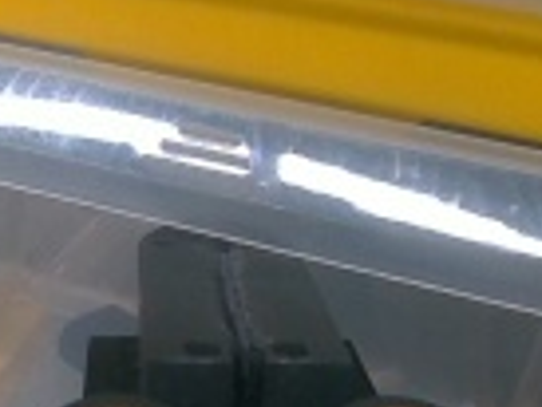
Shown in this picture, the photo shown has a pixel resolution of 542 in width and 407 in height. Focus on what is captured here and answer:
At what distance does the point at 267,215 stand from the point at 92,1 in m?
0.034

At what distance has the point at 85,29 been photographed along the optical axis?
0.101 metres

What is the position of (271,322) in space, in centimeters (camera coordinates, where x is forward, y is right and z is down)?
(9.0, 0.0, 1.2)

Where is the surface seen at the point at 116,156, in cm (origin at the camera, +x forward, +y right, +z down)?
(9.9, -1.8, -0.5)

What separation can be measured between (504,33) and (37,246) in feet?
0.201

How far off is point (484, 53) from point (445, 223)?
0.062 feet

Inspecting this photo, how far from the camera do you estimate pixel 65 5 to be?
0.329ft

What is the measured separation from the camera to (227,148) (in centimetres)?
9.8

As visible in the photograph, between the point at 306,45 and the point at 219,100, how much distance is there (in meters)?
0.011

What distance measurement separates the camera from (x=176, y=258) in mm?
105

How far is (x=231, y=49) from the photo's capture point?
98mm

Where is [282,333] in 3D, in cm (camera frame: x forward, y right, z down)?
(8.8, 0.1, 1.3)

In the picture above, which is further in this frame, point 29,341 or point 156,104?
point 29,341

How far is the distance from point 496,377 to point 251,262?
1.21 inches

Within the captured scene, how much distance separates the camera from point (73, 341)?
11.7 cm

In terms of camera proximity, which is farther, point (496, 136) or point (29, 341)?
point (29, 341)

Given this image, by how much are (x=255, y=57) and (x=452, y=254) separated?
0.107ft

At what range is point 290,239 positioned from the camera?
0.269ft

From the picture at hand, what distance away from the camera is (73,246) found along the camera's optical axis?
0.109 metres

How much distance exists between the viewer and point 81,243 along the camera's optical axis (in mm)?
109

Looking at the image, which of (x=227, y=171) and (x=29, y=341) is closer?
(x=227, y=171)
